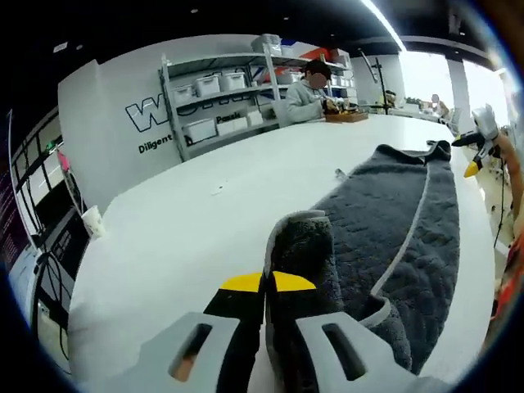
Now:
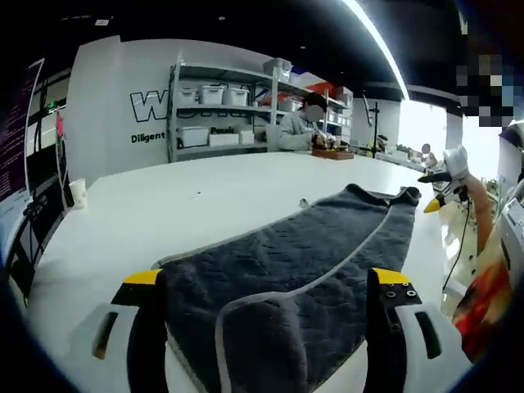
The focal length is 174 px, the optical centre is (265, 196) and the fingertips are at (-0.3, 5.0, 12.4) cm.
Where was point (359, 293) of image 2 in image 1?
[432, 275]
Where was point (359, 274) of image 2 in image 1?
[426, 252]
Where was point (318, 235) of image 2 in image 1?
[368, 211]
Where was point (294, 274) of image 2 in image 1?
[360, 269]
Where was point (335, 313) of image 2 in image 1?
[416, 307]
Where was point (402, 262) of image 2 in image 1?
[458, 228]
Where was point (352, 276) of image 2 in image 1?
[421, 256]
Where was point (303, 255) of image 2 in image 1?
[362, 240]
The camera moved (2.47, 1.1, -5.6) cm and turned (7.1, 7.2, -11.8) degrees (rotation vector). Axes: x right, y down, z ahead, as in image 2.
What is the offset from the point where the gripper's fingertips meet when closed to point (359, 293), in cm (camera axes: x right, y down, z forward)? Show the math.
Same point in image 1: (432, 275)
Lens distortion: too large to triangulate
Estimated depth ≈ 16.7 cm
Right of the camera ≈ 11.7 cm
Down from the camera ≈ 12.1 cm
From the fingertips = (right, down, depth) − fingertips = (11.7, 12.1, 16.7) − (-0.3, 5.0, 12.4) = (12.0, 7.1, 4.3) cm
If I closed now, would that point be between the fingertips? no
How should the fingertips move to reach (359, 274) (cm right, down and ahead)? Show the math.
Same point in image 1: (426, 252)
Lens distortion: too large to triangulate
Estimated depth ≈ 19.9 cm
Right of the camera ≈ 13.2 cm
Down from the camera ≈ 11.0 cm
From the fingertips = (right, down, depth) − fingertips = (13.2, 11.0, 19.9) − (-0.3, 5.0, 12.4) = (13.5, 6.0, 7.5) cm
If I closed now, would that point be between the fingertips? no
